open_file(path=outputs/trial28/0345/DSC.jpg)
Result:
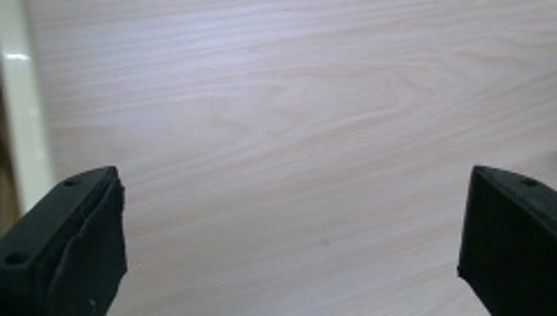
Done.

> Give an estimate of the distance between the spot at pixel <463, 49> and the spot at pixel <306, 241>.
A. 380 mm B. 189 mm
B
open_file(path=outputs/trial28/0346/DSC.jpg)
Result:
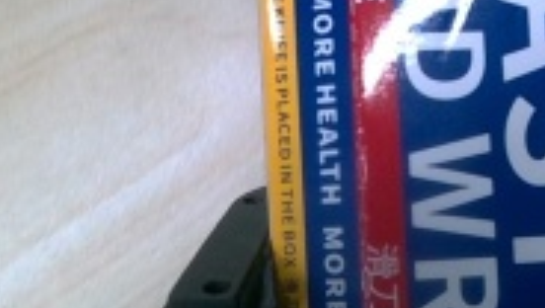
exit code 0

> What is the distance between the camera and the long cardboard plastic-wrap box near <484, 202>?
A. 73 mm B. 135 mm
A
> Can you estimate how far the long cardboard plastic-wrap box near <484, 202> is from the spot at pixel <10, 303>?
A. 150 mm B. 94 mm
B
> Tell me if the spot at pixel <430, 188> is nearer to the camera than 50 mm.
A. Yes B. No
B
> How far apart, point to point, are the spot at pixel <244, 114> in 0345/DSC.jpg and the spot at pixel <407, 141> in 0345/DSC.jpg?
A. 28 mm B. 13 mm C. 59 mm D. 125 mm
D
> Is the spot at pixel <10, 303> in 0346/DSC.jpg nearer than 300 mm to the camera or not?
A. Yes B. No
A
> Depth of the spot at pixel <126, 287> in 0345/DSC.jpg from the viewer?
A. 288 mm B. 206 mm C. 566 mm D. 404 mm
A
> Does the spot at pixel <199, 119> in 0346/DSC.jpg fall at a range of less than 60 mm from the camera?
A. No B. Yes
A
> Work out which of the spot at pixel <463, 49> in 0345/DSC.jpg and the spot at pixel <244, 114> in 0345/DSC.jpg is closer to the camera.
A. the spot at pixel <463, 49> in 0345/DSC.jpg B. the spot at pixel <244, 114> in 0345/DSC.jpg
B
